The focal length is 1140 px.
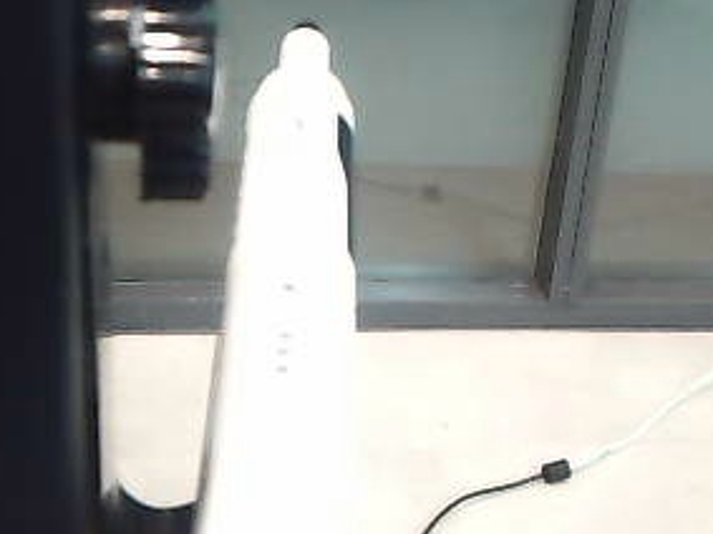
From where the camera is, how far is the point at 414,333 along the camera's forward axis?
5.979ft

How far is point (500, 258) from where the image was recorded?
1839 millimetres

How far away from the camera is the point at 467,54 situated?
5.424 feet

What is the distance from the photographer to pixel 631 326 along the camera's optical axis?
187.6 cm

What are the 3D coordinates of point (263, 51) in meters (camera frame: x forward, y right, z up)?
(1.615, -0.132, 0.306)

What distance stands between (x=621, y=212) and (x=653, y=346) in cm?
22.6

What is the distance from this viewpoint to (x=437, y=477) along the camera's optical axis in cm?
150.7

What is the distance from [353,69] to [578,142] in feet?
1.177

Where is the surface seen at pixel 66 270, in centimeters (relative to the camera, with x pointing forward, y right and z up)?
(9.1, -2.3, 0.0)

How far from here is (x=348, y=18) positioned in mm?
1605

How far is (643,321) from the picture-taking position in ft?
6.161

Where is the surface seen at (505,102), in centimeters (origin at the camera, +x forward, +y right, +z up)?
(169.9, 22.3, 24.7)

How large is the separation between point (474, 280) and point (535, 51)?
1.298 ft

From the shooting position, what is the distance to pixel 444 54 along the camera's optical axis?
5.411 ft

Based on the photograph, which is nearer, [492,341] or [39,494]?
[39,494]

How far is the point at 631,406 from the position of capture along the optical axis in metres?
1.687

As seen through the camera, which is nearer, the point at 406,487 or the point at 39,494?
the point at 39,494

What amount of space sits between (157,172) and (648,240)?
181.1cm

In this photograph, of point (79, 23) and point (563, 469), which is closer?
point (79, 23)

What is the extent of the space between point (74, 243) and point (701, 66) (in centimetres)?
171.7

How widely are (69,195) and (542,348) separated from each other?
1.760m
